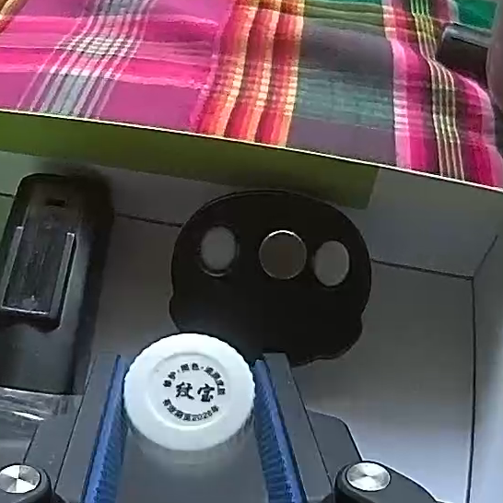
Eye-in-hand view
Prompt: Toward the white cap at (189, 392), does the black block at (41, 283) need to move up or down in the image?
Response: Down

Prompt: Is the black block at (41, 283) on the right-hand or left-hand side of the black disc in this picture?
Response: Left

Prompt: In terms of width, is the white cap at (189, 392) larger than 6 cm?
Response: Nope

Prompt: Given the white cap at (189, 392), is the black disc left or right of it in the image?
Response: Right

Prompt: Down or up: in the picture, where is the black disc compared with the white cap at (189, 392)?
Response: Up

